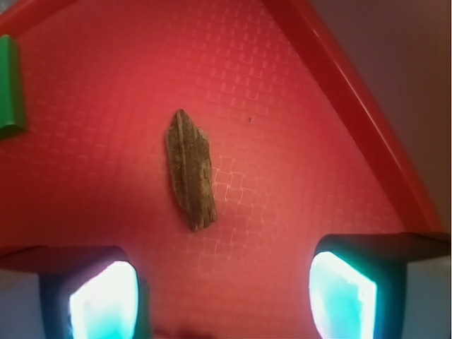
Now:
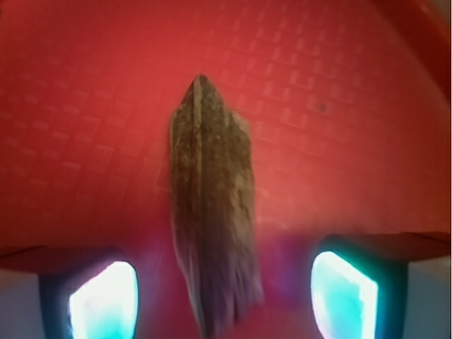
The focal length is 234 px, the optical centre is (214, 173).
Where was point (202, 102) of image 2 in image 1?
[182, 127]
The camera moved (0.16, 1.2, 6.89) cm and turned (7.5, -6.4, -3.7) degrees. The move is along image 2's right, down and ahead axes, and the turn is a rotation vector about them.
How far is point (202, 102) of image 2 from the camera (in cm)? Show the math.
Same point in image 1: (182, 127)
Lens distortion: small
Corrected for the turn = (182, 127) rotated by (-7.5, 6.4, 3.7) degrees = (211, 157)
Disparity in y = 157 - 102 = 55 px
Pixels from centre = 157 - 173 = -16 px
Depth = (focal length * move down - pixels from centre * move ahead) / disparity = (234 * 1.2 - (-16) * 6.89) / 55 = (280.8 - (-110.24)) / 55 = 391.04 / 55 = 7.1 cm
